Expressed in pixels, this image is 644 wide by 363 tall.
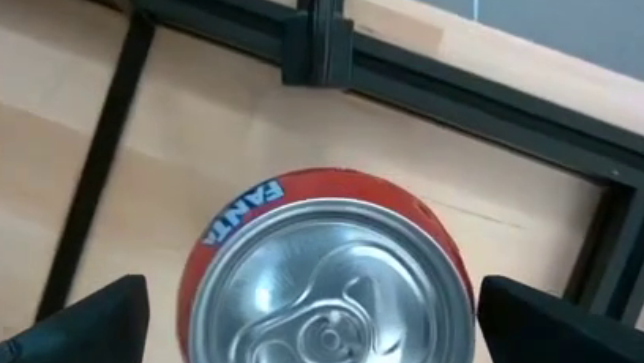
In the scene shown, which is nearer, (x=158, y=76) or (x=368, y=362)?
(x=368, y=362)

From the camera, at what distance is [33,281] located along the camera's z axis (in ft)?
0.69

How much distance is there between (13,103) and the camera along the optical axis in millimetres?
209

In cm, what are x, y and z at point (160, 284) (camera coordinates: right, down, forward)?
(-6.9, 4.4, 21.3)

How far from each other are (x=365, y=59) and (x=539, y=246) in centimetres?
10.7

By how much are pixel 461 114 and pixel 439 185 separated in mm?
31

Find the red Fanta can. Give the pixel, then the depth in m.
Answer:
(327,336), 0.098 m

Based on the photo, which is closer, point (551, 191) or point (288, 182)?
point (288, 182)

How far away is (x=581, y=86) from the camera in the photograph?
22.3cm

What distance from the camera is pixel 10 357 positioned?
6.5 centimetres

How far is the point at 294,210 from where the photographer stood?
0.321ft

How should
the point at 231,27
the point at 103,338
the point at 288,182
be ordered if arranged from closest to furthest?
the point at 103,338, the point at 288,182, the point at 231,27

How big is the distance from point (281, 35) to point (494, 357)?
14.4 cm

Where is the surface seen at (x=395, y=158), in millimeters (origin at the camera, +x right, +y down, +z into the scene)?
(30, -9, 220)

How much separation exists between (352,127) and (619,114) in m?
0.11

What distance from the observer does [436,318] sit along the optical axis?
0.10m

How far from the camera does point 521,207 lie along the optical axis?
223 mm

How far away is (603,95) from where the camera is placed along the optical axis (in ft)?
0.73
